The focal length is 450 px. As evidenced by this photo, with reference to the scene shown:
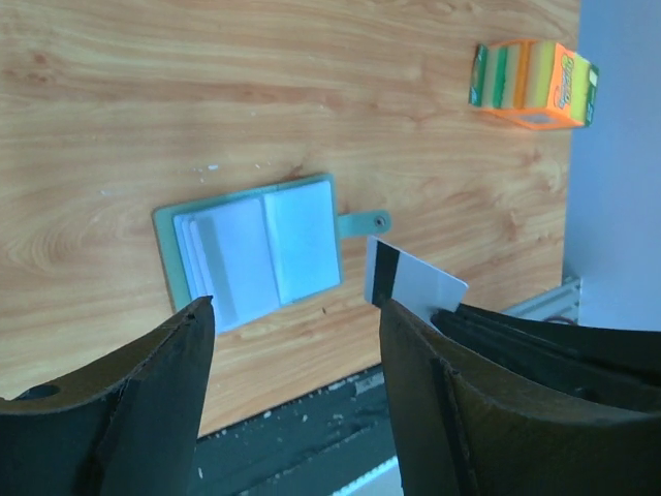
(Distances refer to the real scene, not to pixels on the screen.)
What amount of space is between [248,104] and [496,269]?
407 millimetres

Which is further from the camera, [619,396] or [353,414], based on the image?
[353,414]

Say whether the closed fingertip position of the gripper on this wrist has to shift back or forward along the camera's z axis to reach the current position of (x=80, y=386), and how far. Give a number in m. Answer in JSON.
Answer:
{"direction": "back", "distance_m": 0.078}

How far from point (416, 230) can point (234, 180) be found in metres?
0.22

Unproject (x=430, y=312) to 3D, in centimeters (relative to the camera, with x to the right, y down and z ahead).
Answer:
(5.3, 3.5, 24.6)

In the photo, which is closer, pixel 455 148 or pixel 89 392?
pixel 89 392

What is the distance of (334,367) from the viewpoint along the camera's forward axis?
1.429 feet

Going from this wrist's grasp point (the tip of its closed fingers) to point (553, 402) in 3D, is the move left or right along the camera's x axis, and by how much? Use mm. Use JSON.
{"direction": "right", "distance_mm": 47}

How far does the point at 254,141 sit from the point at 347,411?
0.919ft

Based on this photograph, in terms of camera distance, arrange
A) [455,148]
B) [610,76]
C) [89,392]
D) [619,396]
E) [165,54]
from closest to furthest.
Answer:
[89,392]
[619,396]
[165,54]
[455,148]
[610,76]

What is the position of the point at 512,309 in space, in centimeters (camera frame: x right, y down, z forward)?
(25.3, 8.6, 64.0)

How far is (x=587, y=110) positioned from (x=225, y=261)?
0.48m

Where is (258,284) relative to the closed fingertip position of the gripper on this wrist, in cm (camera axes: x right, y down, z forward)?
(-4.6, 1.0, 20.4)

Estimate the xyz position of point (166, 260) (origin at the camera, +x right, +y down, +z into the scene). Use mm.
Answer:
(-118, 9, 314)

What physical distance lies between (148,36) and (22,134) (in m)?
0.10

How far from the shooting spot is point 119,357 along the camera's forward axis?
8.9cm

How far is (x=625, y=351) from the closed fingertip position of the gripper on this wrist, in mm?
149

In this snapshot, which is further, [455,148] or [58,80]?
[455,148]

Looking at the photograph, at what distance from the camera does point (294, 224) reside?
0.37 metres

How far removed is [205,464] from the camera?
0.35 meters

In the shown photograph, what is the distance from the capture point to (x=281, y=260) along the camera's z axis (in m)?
0.36

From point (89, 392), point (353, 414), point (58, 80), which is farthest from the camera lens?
point (353, 414)

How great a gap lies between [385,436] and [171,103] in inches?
15.59

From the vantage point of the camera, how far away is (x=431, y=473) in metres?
0.09

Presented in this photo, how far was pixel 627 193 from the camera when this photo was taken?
69.0 cm

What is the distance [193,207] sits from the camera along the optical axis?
0.32m

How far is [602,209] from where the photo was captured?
0.72 m
